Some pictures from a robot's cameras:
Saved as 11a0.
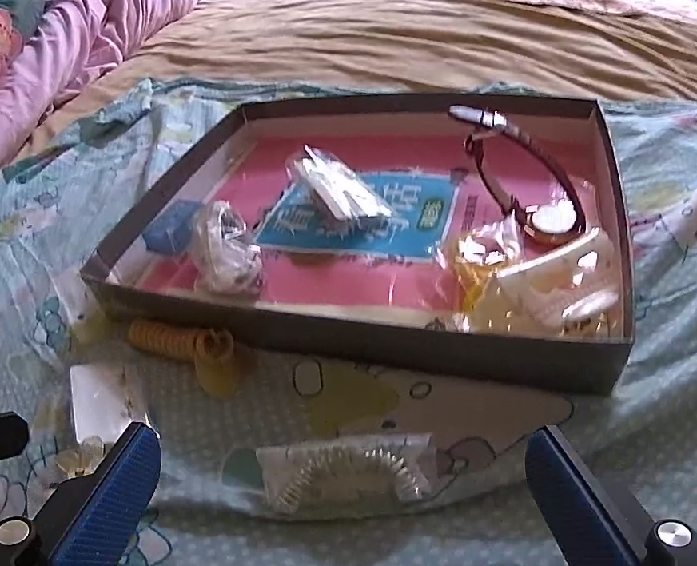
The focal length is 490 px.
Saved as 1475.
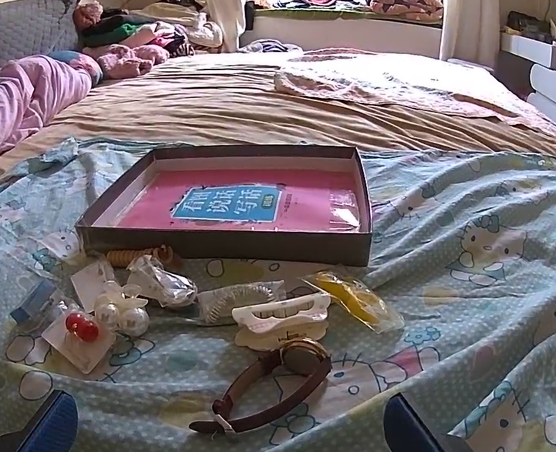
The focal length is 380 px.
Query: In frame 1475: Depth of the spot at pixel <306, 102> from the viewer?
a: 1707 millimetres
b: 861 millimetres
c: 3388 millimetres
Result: b: 861 millimetres
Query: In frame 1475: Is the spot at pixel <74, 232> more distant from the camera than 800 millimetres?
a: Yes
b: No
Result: b: No
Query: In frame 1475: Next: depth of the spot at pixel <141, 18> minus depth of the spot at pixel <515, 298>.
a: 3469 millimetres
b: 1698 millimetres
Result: b: 1698 millimetres
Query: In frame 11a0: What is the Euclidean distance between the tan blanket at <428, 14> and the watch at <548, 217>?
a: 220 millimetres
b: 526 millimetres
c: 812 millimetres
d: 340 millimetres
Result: b: 526 millimetres
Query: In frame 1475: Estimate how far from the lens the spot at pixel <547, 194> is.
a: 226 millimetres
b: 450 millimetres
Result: b: 450 millimetres
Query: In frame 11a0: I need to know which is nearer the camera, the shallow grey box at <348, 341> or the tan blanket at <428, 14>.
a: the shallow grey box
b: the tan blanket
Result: a: the shallow grey box
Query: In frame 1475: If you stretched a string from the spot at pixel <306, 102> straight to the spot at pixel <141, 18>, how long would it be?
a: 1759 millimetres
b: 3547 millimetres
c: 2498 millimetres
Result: a: 1759 millimetres
